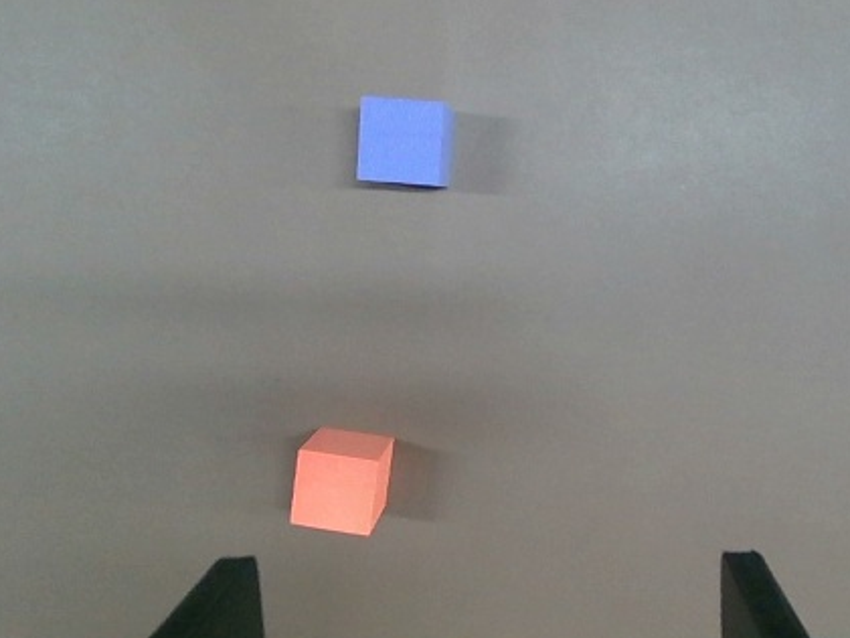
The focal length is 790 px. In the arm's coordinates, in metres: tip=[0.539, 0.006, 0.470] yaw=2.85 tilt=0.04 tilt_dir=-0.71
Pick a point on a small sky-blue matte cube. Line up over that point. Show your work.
Small sky-blue matte cube: pixel (405, 136)
Spot straight below the gripper: (543, 297)
Offset right in the picture ~ -0.095 m
Offset up in the picture ~ 0.125 m
Picture right, in the arm's axes = (cos(yaw), sin(yaw)) = (cos(2.85), sin(2.85)) = (-0.958, 0.287)
Picture up, in the arm's axes = (-sin(yaw), cos(yaw)) = (-0.287, -0.958)
Move = offset right * picture right + offset up * picture up = -0.095 * (-0.958, 0.287) + 0.125 * (-0.287, -0.958) = (0.055, -0.147) m
New position = tip + move = (0.539, 0.006) + (0.055, -0.147) = (0.594, -0.141) m
Length of the move = sqrt(0.055**2 + (-0.147)**2) = 0.157 m
Already lined up (within 0.02 m)? 0.157 >= 0.02, so no
